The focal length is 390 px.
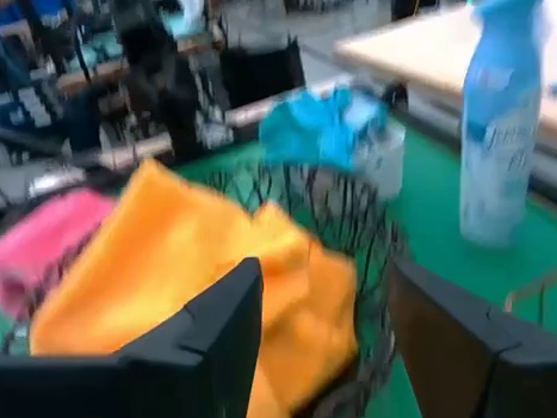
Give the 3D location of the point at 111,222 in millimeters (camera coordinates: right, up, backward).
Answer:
(-112, -9, -265)

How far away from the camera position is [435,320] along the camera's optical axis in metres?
0.079

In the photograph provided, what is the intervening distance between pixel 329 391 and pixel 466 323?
0.254 metres

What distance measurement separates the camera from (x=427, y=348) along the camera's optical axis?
3.29 inches

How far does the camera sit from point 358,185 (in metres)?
0.353

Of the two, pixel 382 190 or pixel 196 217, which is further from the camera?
pixel 382 190

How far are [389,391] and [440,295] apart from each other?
0.262 m

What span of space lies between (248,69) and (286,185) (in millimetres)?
2358

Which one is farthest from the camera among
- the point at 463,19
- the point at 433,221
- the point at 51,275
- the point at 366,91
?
the point at 463,19

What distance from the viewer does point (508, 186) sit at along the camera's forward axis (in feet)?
1.129

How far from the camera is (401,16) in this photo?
405.3cm

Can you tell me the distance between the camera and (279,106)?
53.0cm

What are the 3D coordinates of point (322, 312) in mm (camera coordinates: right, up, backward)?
(35, -81, -305)

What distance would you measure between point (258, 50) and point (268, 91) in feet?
0.876

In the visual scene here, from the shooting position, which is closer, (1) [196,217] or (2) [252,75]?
(1) [196,217]

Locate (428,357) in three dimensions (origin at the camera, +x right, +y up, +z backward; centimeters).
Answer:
(3.3, -3.2, -8.3)

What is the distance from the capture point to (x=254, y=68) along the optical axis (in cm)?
258.7

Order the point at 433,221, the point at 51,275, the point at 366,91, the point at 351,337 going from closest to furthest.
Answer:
the point at 351,337
the point at 51,275
the point at 433,221
the point at 366,91

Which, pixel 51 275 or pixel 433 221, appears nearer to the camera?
pixel 51 275

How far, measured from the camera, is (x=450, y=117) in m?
0.642

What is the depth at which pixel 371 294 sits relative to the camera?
1.143 feet

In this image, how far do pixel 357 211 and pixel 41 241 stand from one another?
1.148ft

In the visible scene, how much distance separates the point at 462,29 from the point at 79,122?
1.854m
